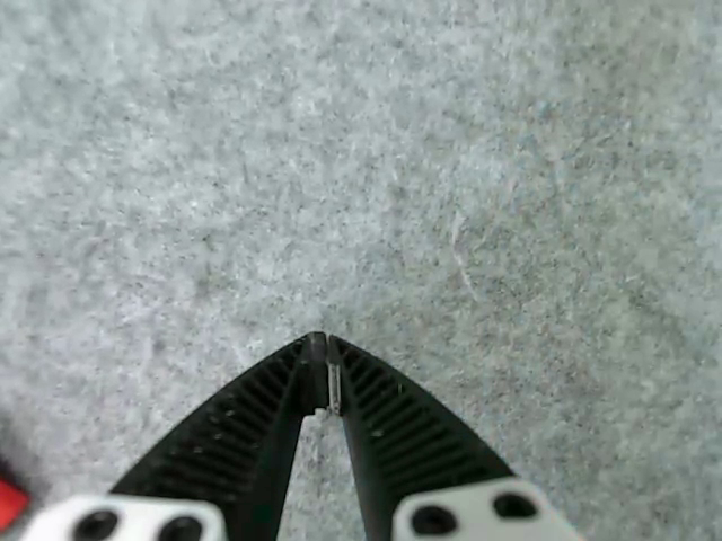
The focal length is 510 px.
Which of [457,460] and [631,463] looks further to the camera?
[631,463]

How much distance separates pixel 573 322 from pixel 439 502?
8.3 centimetres

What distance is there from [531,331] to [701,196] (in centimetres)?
5.9

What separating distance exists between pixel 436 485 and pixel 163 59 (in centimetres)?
11.8

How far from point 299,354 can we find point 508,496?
0.057 metres

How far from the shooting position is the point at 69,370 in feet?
0.440

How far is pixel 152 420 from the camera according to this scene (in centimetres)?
13.6

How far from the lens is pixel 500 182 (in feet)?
0.450

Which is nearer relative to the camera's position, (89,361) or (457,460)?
(457,460)

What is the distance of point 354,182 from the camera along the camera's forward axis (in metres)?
0.135

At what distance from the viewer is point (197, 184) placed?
0.133 meters

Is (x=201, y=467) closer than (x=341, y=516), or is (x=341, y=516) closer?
(x=201, y=467)

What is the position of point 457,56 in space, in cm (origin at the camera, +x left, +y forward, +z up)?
(-2.9, 13.5, 5.4)

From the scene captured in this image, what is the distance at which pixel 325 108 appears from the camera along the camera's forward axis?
0.134 m

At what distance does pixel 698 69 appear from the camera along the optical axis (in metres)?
0.138

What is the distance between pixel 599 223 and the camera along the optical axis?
139 mm

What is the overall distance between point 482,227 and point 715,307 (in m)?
0.069

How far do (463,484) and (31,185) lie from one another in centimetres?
12.3

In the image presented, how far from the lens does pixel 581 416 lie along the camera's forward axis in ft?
0.464

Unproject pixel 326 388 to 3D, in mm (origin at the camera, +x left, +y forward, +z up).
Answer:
(5, 119, -29)

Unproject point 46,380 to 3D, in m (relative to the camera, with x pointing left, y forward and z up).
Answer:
(0.078, 0.134, -0.030)
